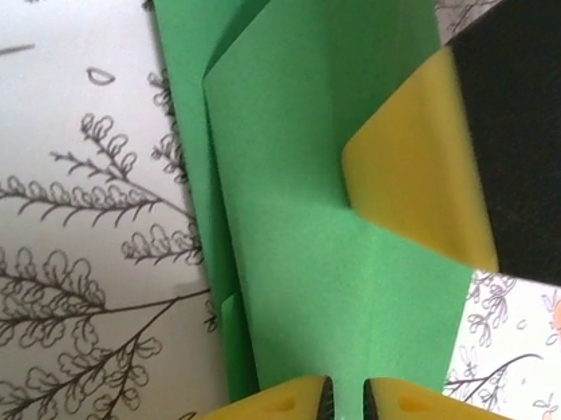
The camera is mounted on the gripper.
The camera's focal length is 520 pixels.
depth at the spot at (x=497, y=345)	0.17 m
estimated 3D distance, the spot at (x=554, y=416) to the spot at (x=525, y=273)	0.15 m
camera range to the spot at (x=387, y=202)	0.10 m
the spot at (x=425, y=241) distance from the spot at (x=119, y=43)	0.06 m
camera range to the spot at (x=554, y=416)	0.19 m
viewer distance to the spot at (x=284, y=261)	0.11 m
depth reading for the spot at (x=119, y=43)	0.09 m
